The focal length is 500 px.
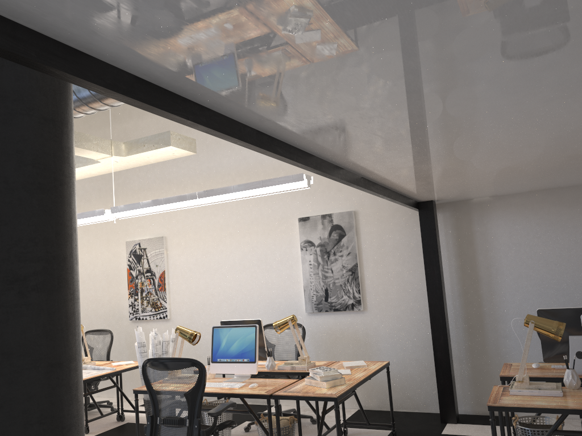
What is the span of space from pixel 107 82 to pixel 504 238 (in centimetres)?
473

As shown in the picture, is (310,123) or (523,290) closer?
(310,123)

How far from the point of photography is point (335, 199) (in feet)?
20.3

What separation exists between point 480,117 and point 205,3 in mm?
1614

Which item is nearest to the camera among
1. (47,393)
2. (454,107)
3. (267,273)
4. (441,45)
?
(441,45)

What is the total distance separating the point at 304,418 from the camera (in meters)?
5.67

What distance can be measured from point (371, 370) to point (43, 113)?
11.0ft

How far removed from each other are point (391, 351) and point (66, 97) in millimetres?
4552

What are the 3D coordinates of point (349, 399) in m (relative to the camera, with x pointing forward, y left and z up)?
(5.95, -0.69, -2.06)

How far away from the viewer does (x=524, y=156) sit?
3427 mm

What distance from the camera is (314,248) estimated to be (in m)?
6.21

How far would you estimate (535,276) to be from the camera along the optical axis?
16.9 ft

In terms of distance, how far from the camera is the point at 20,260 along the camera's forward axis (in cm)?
204

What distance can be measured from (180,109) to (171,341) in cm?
442

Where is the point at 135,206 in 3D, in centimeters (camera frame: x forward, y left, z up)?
(541, 167, 20)

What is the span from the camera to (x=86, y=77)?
1.45m

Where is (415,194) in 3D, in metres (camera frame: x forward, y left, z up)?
(4.77, -1.18, 0.30)

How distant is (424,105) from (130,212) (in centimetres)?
410

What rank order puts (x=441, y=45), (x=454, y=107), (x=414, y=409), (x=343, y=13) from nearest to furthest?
(x=343, y=13)
(x=441, y=45)
(x=454, y=107)
(x=414, y=409)

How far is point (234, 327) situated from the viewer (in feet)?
14.7

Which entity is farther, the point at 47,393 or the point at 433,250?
the point at 433,250

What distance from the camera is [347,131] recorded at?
248cm

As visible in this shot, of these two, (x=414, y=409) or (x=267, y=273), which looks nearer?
(x=414, y=409)
